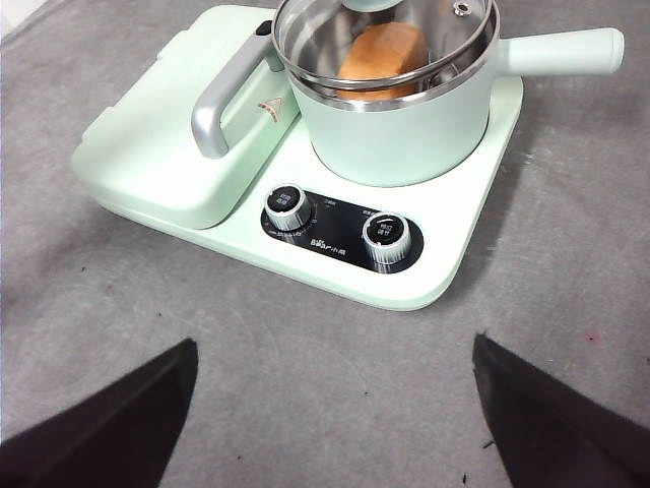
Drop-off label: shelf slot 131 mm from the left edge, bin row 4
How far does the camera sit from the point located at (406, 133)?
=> 31.6 centimetres.
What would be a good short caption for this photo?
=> Mint-green cooker with a lidded pot
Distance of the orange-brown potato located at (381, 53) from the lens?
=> 32.1 centimetres.
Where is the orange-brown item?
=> Inside the pot, under the lid
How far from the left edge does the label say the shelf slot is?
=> The label says the shelf slot is 131 mm from the left edge.
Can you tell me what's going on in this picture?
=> A pale green two-part electric cooker sits on a grey surface, with a lidded pot holding an orange-brown item on one side, a closed cover with a handle on the other, and two dark gripper fingers in the foreground.
